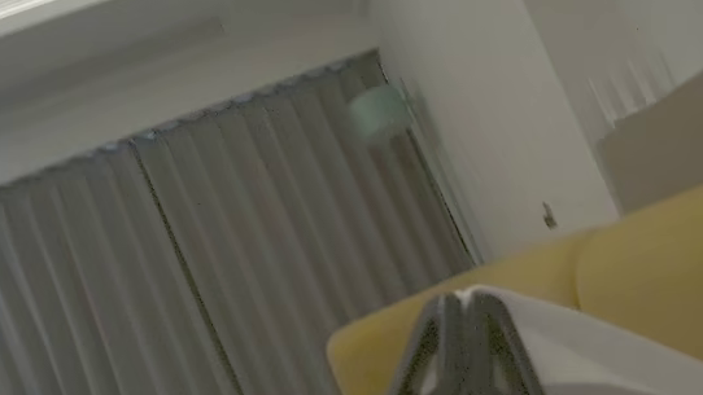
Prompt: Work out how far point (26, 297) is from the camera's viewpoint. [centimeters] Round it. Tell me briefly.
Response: Measured from the camera, point (26, 297) is 357 centimeters away.

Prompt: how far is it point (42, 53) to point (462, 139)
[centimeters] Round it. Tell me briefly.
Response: The 3D distance between point (42, 53) and point (462, 139) comes to 200 centimeters.

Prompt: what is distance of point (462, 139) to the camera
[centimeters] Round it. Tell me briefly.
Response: The depth of point (462, 139) is 283 centimeters.

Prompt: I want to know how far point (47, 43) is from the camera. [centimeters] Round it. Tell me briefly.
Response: Point (47, 43) sits 321 centimeters from the camera.

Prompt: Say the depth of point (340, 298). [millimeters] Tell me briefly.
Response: The camera is separated from point (340, 298) by 3579 millimeters.

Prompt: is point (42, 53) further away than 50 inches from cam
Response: Yep.

